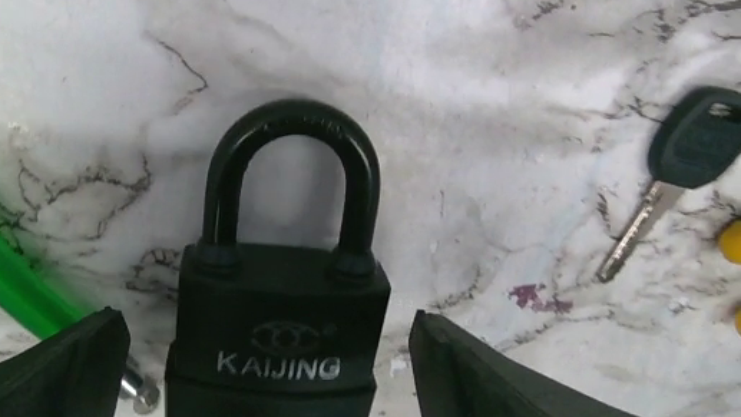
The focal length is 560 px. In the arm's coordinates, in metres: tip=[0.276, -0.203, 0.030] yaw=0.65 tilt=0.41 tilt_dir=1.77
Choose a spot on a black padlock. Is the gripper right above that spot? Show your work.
Black padlock: at (280, 323)
Going straight down, the gripper lands at: (267, 326)
Offset right in the image ≈ 0.002 m
Offset up in the image ≈ 0.008 m
Image right, in the arm's axes = (cos(yaw), sin(yaw)) = (cos(0.65), sin(0.65)) = (0.796, 0.605)
Image up, in the arm's axes = (-sin(yaw), cos(yaw)) = (-0.605, 0.796)
Move = offset right * image right + offset up * image up = 0.002 * (0.796, 0.605) + 0.008 * (-0.605, 0.796) = (-0.003, 0.008) m
Target = tip + move = (0.276, -0.203) + (-0.003, 0.008) = (0.273, -0.195) m
Length of the move = sqrt((-0.003)^2 + 0.008^2) = 0.009 m
Lined up (within 0.02 m)? 0.009 < 0.02, so yes
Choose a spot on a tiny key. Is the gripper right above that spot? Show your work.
Tiny key: at (700, 139)
Going straight down, the gripper lands at: (267, 326)
Offset right in the image ≈ 0.123 m
Offset up in the image ≈ 0.042 m
Image right, in the arm's axes = (cos(yaw), sin(yaw)) = (cos(0.65), sin(0.65)) = (0.796, 0.605)
Image up, in the arm's axes = (-sin(yaw), cos(yaw)) = (-0.605, 0.796)
Move = offset right * image right + offset up * image up = 0.123 * (0.796, 0.605) + 0.042 * (-0.605, 0.796) = (0.072, 0.108) m
Target = tip + move = (0.276, -0.203) + (0.072, 0.108) = (0.348, -0.095) m
Length of the move = sqrt(0.072^2 + 0.108^2) = 0.130 m
Lined up (within 0.02 m)? 0.130 >= 0.02, so no
